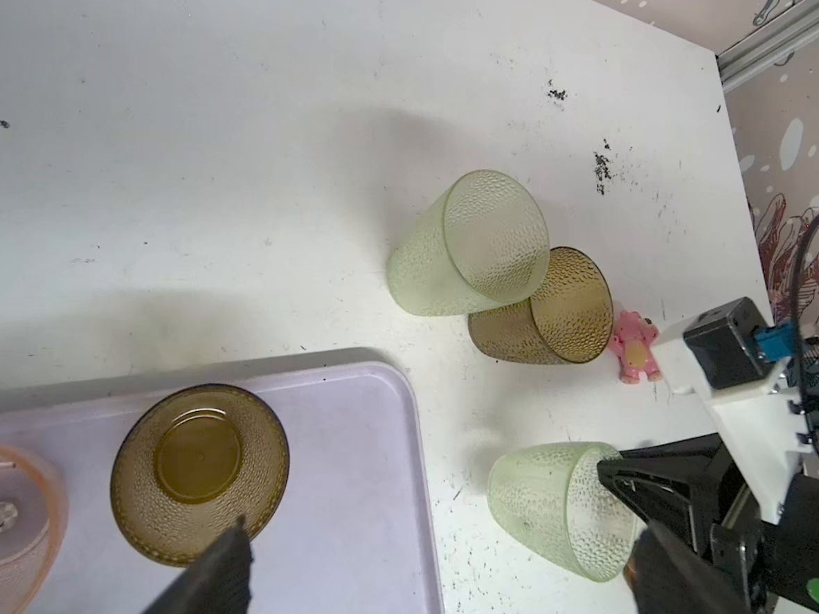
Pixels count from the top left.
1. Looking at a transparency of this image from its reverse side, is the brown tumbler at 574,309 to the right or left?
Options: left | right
left
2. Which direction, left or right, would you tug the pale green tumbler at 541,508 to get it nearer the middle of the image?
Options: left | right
left
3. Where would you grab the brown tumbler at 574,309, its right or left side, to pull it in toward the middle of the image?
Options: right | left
left
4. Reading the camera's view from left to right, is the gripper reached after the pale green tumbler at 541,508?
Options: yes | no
no
